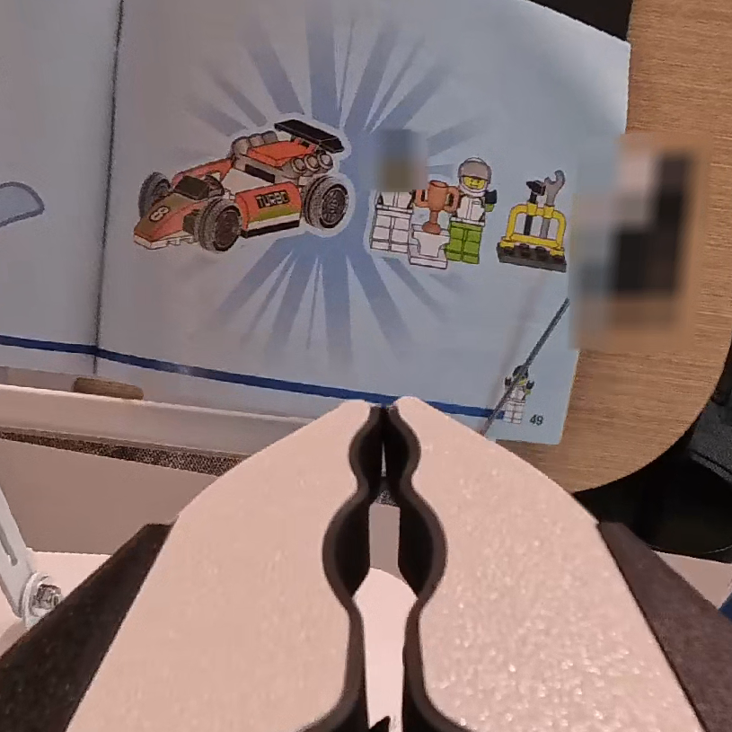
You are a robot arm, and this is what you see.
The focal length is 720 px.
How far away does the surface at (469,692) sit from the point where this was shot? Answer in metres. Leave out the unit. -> 0.069
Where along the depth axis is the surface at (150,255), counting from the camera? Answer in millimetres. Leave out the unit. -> 187
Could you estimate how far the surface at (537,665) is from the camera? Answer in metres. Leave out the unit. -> 0.072
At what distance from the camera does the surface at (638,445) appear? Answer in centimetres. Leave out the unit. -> 20.0
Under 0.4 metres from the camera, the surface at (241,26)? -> Yes.
